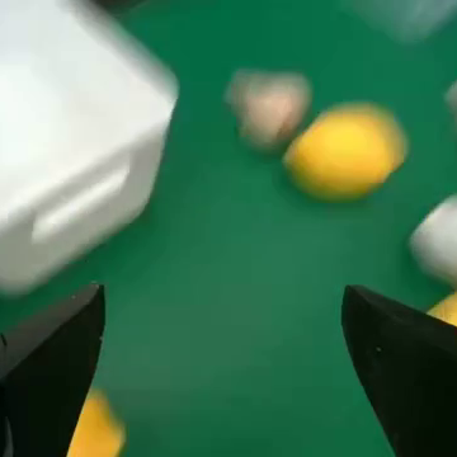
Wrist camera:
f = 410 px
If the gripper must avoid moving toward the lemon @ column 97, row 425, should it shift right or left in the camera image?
right

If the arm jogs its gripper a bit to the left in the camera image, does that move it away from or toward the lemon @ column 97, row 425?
toward

